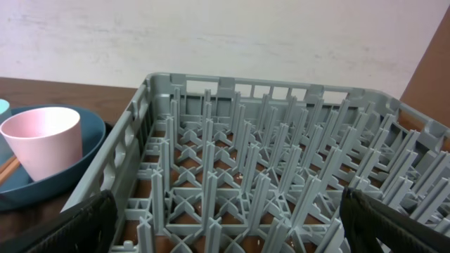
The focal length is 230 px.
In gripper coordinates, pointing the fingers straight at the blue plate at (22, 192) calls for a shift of 217 mm to the left and 96 mm down.
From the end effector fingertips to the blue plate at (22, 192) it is 266 mm.
